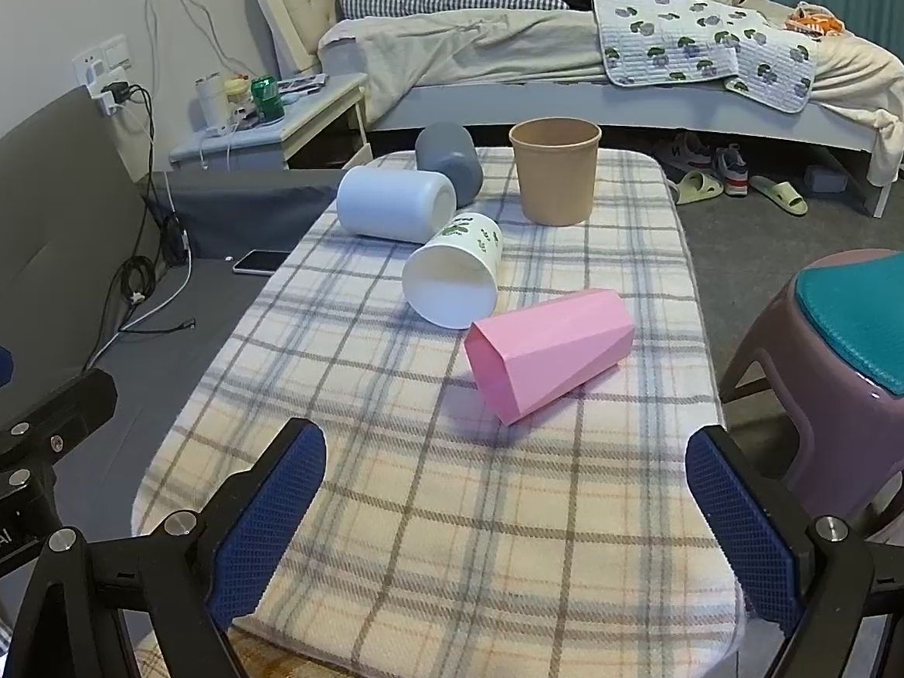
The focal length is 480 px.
### Would a 3.1 centimetres slot accommodate the brown paper cup located at 556,151 widthwise? True or false?
False.

### Depth of the brown paper cup located at 556,151 from the viewer?
~41.2 centimetres.

### Which sits in front relative to the camera, the phone located at 256,263 or the teal cushion located at 900,319?
The teal cushion.

